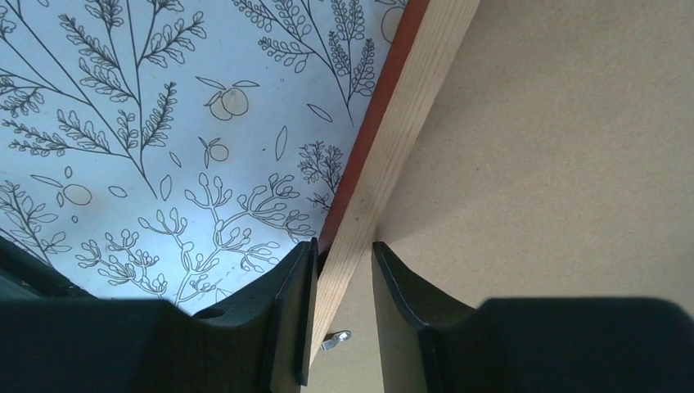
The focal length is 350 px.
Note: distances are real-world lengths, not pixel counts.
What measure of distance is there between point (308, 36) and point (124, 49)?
0.056 metres

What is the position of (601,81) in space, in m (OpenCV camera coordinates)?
(0.096, -0.045, 0.132)

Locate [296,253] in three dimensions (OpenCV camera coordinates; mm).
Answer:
(-18, 18, 122)

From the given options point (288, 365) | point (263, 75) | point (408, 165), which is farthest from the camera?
point (408, 165)

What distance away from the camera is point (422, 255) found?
0.544 feet

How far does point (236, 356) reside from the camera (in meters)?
0.050

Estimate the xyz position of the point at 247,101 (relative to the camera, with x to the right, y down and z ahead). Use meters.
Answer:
(-0.035, -0.034, 0.121)

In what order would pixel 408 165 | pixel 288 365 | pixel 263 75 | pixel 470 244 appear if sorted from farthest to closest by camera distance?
pixel 470 244, pixel 408 165, pixel 263 75, pixel 288 365

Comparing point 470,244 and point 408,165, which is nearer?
point 408,165

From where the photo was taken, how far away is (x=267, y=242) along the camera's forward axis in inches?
6.12

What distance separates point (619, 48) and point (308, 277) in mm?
139

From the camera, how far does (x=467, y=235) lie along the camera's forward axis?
16.3 cm

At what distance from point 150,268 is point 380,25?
5.34 inches

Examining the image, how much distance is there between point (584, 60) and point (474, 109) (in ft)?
0.141

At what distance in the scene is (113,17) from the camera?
0.334 feet

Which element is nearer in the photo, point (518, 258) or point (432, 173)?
point (432, 173)

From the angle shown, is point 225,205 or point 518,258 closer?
point 225,205

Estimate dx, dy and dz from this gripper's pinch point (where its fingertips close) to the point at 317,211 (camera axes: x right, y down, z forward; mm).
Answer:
(-11, -14, 1)

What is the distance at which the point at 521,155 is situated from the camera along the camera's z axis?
144 mm

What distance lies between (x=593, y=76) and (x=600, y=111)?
1.6 cm

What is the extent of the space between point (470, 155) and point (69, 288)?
0.593 feet

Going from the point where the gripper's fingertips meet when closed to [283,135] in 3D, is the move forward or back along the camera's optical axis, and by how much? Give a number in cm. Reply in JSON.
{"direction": "back", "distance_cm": 1.9}

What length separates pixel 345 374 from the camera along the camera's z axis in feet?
0.692

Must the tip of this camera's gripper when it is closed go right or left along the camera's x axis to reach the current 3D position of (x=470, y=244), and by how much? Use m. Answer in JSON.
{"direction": "right", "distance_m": 0.060}

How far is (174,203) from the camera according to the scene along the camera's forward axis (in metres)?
0.138

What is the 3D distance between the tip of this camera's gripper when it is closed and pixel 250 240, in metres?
0.041

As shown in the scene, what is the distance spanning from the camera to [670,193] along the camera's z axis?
0.170 m
